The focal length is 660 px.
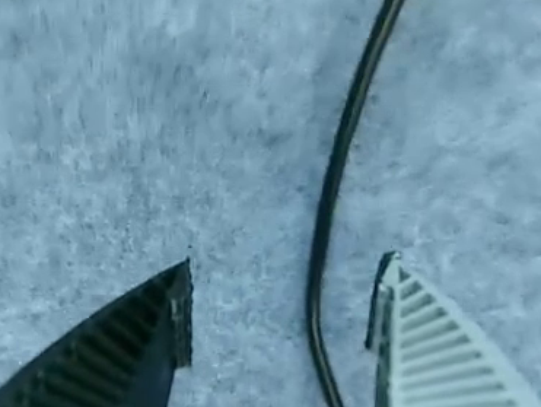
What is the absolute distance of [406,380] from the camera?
3.72 inches

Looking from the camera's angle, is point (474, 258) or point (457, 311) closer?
point (457, 311)

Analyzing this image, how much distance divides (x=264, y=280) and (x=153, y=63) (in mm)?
54

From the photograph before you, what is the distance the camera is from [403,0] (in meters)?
0.127

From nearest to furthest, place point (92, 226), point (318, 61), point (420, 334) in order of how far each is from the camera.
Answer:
point (420, 334)
point (318, 61)
point (92, 226)

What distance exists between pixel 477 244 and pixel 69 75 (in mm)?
96

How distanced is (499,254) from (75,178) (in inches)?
3.73

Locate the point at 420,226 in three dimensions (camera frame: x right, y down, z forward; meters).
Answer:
(0.030, 0.005, 0.136)

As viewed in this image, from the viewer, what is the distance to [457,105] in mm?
130

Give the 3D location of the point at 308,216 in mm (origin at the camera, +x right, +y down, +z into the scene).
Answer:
(8, 3, 142)

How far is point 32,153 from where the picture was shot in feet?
0.510

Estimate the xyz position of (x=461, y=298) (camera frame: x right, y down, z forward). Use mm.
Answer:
(38, 19, 137)

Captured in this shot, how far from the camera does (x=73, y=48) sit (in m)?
0.147

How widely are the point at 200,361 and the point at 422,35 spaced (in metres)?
0.087

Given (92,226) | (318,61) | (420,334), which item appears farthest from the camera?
(92,226)

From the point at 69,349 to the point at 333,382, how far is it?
0.066 meters

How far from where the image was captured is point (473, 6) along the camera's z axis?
12.5cm

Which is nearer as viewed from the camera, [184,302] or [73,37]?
[184,302]

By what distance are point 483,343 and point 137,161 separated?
0.274ft

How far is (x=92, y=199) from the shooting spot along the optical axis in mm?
154

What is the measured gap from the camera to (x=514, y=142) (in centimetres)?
12.8

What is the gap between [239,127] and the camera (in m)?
0.141
